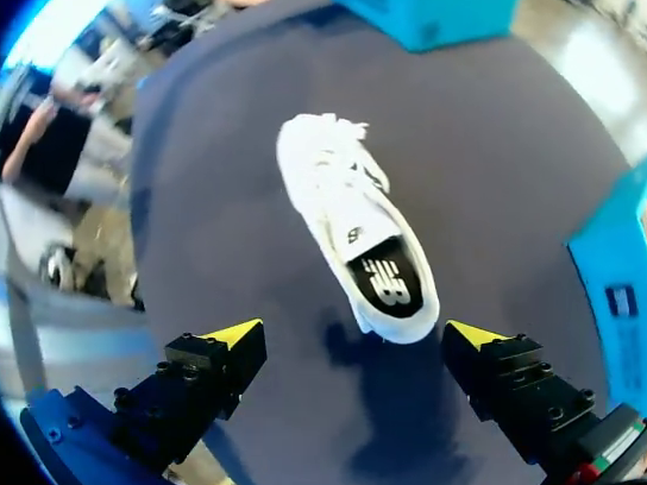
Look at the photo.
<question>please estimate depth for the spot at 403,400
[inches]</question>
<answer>Looks like 9.7in.</answer>
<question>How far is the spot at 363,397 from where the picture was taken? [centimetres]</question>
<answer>It's roughly 25.8cm from the lens.</answer>
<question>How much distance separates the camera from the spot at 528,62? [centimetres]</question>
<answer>Around 28.3cm.</answer>
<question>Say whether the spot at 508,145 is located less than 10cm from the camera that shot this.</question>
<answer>no</answer>
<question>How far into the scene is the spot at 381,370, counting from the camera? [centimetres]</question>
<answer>Depth: 26.1cm.</answer>
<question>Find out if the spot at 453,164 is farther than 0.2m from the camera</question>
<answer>yes</answer>
